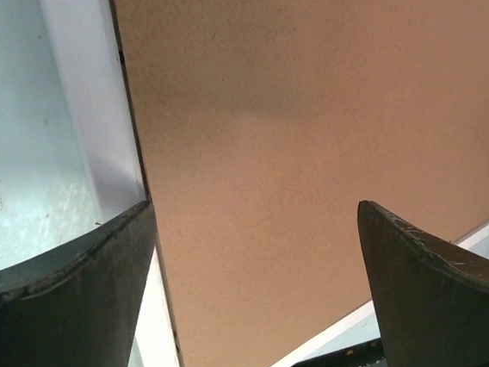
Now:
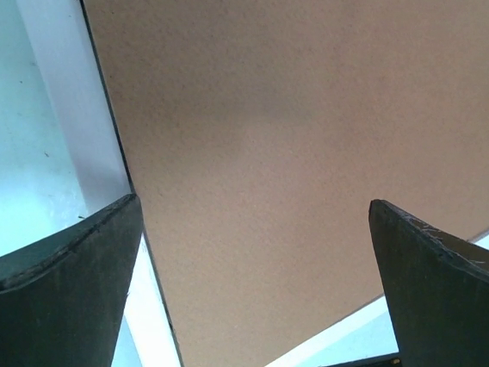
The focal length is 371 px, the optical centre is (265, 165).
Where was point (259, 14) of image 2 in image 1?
[192, 24]
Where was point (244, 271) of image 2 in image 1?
[188, 293]
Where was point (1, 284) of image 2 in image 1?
on the gripper
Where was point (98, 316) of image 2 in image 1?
on the gripper
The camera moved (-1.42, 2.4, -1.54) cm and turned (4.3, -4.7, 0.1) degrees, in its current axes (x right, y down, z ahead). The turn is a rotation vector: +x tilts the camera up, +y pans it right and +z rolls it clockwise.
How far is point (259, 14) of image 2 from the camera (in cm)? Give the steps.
In image 1: (192, 24)
Lens distortion: small
With the camera's turn undone = (192, 24) rotated by (-4.3, 4.7, -0.1) degrees = (224, 57)
Shift in y = 57 - 14 = 43 px
Pixels from centre = 57 - 165 = -108 px
Depth = (focal length * move down - pixels from centre * move ahead) / shift = (371 * 2.4 - (-108) * (-1.54)) / 43 = (890.4 - 166.32) / 43 = 724.08 / 43 = 16.8 cm
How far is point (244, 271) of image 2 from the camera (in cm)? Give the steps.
In image 1: (188, 293)
Lens distortion: small
With the camera's turn undone = (188, 293) rotated by (-4.3, 4.7, -0.1) degrees = (218, 323)
Shift in y = 323 - 271 = 52 px
Pixels from centre = 323 - 165 = 158 px
Depth = (focal length * move down - pixels from centre * move ahead) / shift = (371 * 2.4 - 158 * (-1.54)) / 52 = (890.4 - (-243.32)) / 52 = 1133.72 / 52 = 21.8 cm
